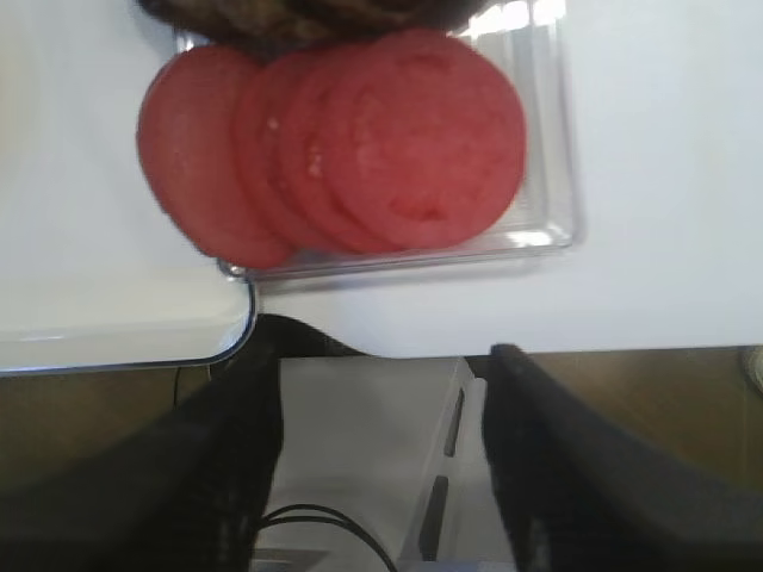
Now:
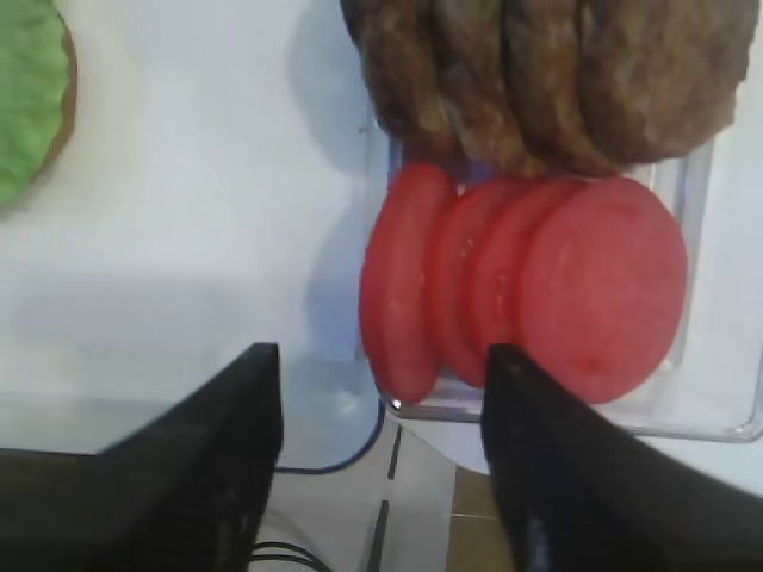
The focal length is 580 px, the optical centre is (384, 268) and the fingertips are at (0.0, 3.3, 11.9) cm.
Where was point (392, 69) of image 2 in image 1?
out of view
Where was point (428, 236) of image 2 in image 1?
[232, 111]
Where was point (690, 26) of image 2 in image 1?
out of view
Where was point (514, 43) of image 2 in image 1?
out of view
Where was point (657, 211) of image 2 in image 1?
[467, 56]
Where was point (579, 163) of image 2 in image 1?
[347, 14]
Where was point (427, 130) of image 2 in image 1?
[182, 7]
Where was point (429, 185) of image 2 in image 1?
[220, 63]
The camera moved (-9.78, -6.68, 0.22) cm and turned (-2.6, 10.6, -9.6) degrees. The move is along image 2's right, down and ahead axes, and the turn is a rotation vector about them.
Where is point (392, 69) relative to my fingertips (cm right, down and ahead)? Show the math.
Match in image 1: out of view, so can't triangulate
Estimated depth ≈ 16.3 cm
Right of the camera = (x - centre x) · depth / focal length = (392 - 384) · 16.3 / 580 = 0.2 cm
Down from the camera = (y - centre y) · depth / focal length = (69 - 268) · 16.3 / 580 = -5.6 cm
Offset = (right, down, depth) - fingertips = (0.2, -5.6, 16.3) - (0.0, 3.3, 11.9) = (0.2, -8.9, 4.4) cm
Between the fingers? no
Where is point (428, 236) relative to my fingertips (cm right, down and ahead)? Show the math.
Match in image 1: (232, 111)
Lens distortion: small
Corrected for the turn = (232, 111) rotated by (2.6, -10.6, 9.6) degrees = (141, 36)
Shift in x = 141 - 428 = -287 px
Pixels from centre = 141 - 384 = -243 px
Depth = (focal length · move right - pixels from centre · move ahead) / shift = (580 · (-9.78) - (-243) · 0.22) / (-287) = (-5672.4 - (-53.46)) / (-287) = -5618.94 / (-287) = 19.6 cm
Right of the camera = (x - centre x) · depth / focal length = (428 - 384) · 19.6 / 580 = 1.5 cm
Down from the camera = (y - centre y) · depth / focal length = (236 - 268) · 19.6 / 580 = -1.1 cm
Offset = (right, down, depth) - fingertips = (1.5, -1.1, 19.6) - (0.0, 3.3, 11.9) = (1.5, -4.4, 7.7) cm
Between the fingers? no
